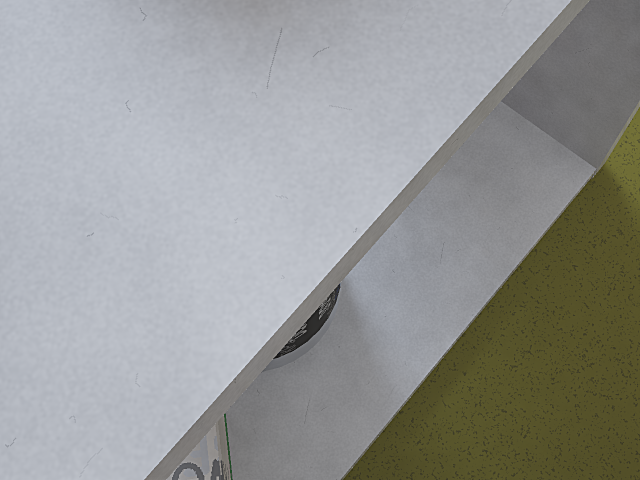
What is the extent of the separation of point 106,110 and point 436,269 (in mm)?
264

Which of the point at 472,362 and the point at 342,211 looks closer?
the point at 342,211

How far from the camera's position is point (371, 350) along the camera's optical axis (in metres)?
0.370

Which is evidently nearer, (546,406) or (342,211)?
(342,211)

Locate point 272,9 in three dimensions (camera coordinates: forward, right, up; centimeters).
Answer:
(13.5, -0.6, 3.1)

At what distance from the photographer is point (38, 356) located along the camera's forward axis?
0.118m

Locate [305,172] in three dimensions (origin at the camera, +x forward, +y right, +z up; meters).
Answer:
(0.126, -0.002, 0.009)

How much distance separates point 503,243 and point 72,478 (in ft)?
0.955

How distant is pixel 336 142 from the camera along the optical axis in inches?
5.03

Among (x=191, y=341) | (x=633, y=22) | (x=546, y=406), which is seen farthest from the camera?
(x=546, y=406)

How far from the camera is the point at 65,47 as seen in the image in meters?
0.133

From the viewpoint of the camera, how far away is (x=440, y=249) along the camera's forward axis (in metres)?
0.384

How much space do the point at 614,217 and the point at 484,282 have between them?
64mm

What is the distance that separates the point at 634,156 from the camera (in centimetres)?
40.8

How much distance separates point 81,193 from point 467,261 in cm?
27.2

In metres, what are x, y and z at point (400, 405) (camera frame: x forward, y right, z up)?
(0.363, 0.030, -0.061)

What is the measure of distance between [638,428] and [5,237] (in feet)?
0.986

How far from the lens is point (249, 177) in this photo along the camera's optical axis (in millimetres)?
126

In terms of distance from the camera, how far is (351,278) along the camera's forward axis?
14.97 inches

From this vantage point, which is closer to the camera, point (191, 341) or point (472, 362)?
point (191, 341)

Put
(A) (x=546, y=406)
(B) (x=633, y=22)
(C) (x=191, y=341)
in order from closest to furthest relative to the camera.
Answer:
1. (C) (x=191, y=341)
2. (B) (x=633, y=22)
3. (A) (x=546, y=406)

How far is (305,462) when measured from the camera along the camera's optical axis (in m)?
0.356

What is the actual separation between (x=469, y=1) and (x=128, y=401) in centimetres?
7.0
